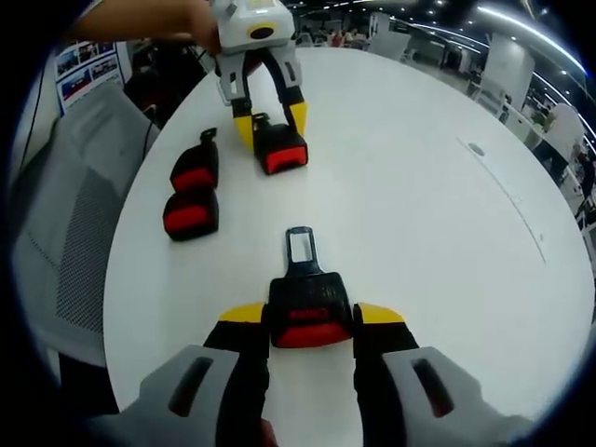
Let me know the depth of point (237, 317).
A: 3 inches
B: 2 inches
A

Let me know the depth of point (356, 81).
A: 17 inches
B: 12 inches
A

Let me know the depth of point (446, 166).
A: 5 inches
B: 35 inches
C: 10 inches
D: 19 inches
C

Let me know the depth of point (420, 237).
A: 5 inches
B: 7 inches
B

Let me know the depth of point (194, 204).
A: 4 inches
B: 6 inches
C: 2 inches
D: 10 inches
B

